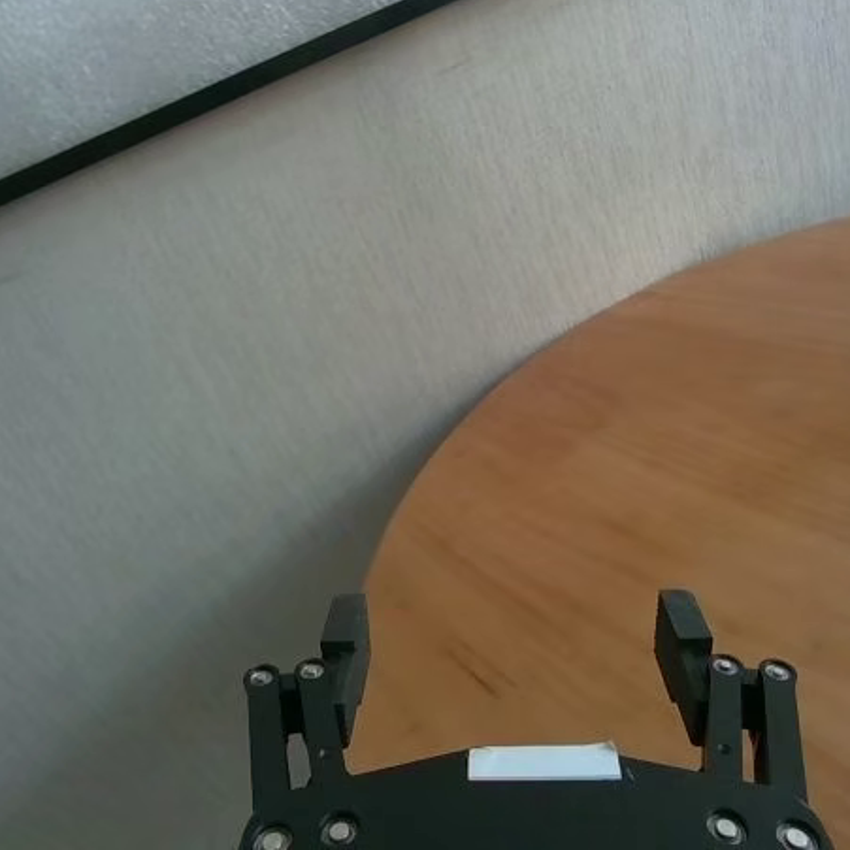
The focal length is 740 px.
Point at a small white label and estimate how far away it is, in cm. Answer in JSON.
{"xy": [489, 764], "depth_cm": 11.3}
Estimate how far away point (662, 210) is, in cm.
55.6
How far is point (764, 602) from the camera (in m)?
0.30
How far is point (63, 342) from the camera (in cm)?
44.0
